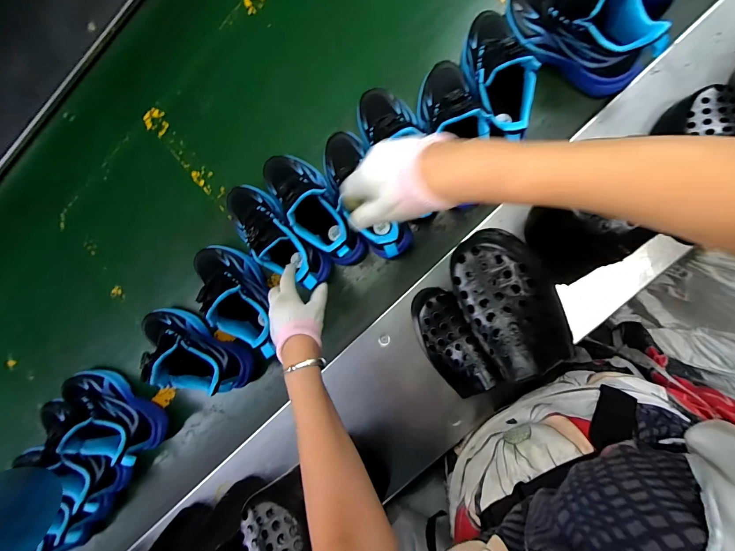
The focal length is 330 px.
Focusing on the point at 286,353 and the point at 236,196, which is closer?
the point at 286,353

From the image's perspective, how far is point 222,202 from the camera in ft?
2.126

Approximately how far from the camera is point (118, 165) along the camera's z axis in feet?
2.297

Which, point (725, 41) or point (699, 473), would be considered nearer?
point (699, 473)

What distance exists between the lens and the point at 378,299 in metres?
0.583

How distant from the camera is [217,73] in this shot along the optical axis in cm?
65.4

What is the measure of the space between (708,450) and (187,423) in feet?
2.577

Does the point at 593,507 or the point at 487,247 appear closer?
the point at 593,507

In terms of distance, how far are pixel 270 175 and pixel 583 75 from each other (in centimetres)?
51.3

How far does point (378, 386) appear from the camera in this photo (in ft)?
1.957

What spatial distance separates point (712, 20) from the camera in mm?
487

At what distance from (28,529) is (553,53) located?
1.220m

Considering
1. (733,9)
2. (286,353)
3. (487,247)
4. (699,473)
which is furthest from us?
(733,9)

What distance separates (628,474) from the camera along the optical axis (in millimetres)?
197

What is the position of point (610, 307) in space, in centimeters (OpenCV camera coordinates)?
(38.1, 5.1, 51.7)

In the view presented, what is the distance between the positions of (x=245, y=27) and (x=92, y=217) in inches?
19.80

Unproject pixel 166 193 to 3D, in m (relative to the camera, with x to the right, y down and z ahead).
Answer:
(-0.482, -0.196, 0.792)

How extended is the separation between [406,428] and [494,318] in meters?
0.357

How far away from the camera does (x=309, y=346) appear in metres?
0.420

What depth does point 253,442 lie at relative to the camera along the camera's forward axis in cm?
62.8

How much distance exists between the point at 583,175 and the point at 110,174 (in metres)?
0.843

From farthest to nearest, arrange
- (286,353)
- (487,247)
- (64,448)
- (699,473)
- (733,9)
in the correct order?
(64,448)
(733,9)
(286,353)
(487,247)
(699,473)

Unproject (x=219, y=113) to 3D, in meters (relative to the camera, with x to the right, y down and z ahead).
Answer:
(-0.300, -0.326, 0.666)
